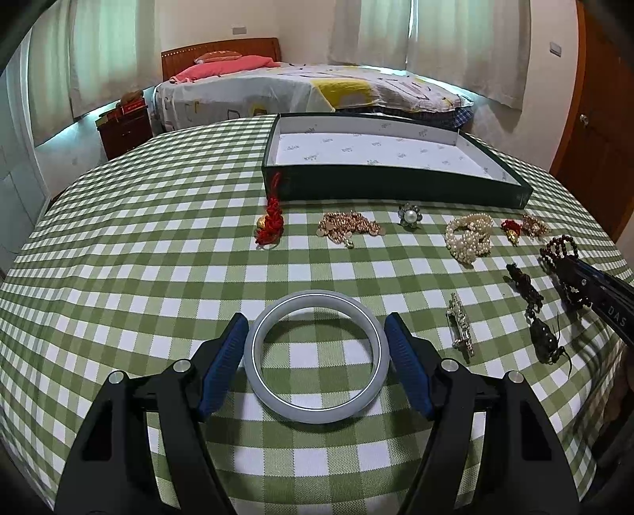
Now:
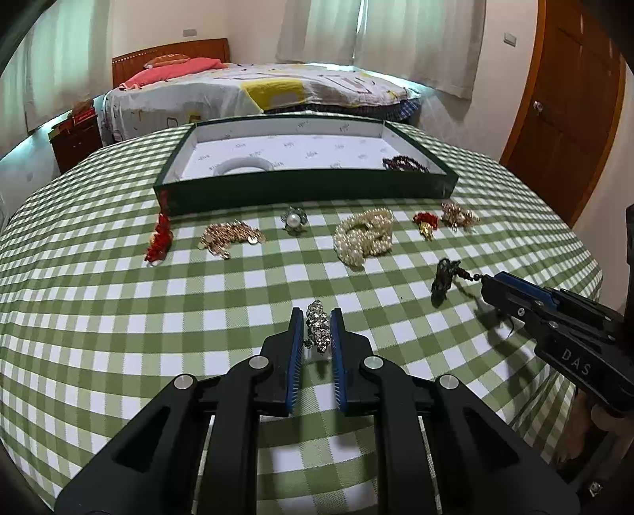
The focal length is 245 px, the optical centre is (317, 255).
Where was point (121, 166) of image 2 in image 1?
[195, 149]
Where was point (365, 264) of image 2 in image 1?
[474, 262]
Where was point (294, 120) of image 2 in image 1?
[377, 120]
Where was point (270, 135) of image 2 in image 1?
[354, 133]
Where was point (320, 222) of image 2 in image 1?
[428, 220]
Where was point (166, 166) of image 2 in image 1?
[265, 150]
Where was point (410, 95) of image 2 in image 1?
[464, 103]
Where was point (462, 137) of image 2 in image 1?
[513, 148]
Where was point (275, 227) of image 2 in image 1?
[390, 221]
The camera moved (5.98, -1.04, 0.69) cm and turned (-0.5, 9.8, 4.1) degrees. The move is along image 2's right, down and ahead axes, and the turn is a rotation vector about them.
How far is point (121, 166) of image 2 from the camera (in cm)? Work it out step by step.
Same point in image 1: (195, 149)
Lens distortion: too large to triangulate
Depth ~ 28.0 cm
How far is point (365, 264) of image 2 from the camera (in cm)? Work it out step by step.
Same point in image 1: (474, 262)
Lens distortion: too large to triangulate
Depth ~ 18.2 cm
